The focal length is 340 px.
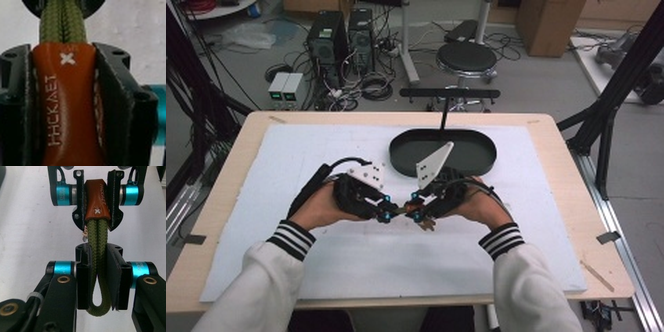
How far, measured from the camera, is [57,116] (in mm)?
83

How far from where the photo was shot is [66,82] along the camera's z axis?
8.6 cm

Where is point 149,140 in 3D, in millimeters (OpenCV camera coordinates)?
(14, 12, 78)

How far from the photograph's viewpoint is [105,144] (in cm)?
8.8

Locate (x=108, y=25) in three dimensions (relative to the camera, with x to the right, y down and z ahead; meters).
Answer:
(0.016, -0.038, 0.231)

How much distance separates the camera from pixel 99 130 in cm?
8.8

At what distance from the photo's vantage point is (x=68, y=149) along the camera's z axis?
8.4 cm

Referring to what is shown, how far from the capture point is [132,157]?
7.9 centimetres

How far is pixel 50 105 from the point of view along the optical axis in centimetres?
8.4

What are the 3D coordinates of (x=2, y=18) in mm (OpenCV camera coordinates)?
(-54, -44, 221)

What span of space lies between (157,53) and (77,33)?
142 mm

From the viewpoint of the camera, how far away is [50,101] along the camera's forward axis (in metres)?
0.084

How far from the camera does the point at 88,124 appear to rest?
0.285 ft
